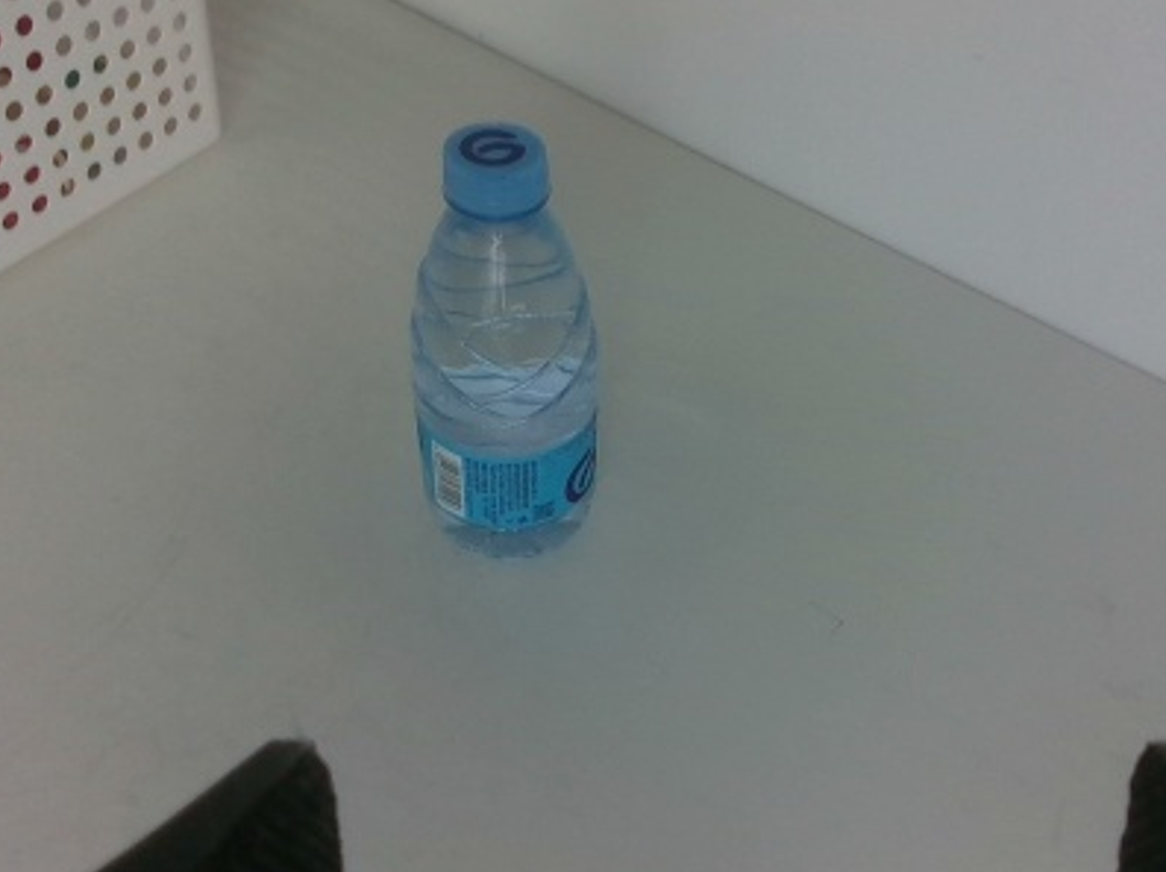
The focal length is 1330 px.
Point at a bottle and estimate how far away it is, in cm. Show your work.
Pixel: (506, 359)
Edge pixels: (415, 340), (594, 340)
Apparent span = 594 − 415 = 179 px
Real span ≈ 6.0 cm
Distance from the camera = focal length × real span / apparent span = 1330 × 6.0 / 179 = 44.6 cm
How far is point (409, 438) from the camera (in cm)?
55.2
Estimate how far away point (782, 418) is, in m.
0.577
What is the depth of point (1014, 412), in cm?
59.0
